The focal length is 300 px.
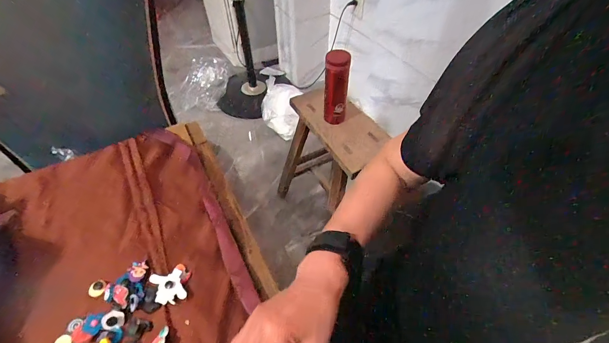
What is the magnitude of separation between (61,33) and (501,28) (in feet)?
1.947

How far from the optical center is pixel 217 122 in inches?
57.51

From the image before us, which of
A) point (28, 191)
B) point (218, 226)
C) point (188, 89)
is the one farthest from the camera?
point (188, 89)

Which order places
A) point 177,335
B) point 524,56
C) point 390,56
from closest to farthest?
point 524,56 → point 177,335 → point 390,56

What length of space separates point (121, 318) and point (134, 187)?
21.1 centimetres

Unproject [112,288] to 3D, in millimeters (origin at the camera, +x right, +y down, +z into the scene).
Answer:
(-250, 152, 392)

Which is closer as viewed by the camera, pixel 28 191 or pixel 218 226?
pixel 218 226

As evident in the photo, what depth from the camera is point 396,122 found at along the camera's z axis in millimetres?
1251

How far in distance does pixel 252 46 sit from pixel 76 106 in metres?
1.122

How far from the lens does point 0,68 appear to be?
0.473 metres

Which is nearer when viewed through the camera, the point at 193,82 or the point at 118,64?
the point at 118,64

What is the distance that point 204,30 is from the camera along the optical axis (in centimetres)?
216.0

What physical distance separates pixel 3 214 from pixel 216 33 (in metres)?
1.597

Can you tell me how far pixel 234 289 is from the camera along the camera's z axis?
38.7cm

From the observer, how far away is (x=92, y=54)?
0.505 metres

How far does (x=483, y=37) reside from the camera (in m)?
0.253

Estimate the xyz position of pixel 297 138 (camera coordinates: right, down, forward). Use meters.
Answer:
(-0.024, -0.110, 1.018)

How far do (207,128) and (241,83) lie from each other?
298mm

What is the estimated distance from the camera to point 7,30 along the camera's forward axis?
447 mm

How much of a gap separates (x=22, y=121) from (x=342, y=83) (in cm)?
61.9

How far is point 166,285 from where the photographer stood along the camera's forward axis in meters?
0.390

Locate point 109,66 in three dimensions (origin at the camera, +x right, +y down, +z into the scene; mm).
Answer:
(-338, -182, 525)

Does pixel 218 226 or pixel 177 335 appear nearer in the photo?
pixel 177 335
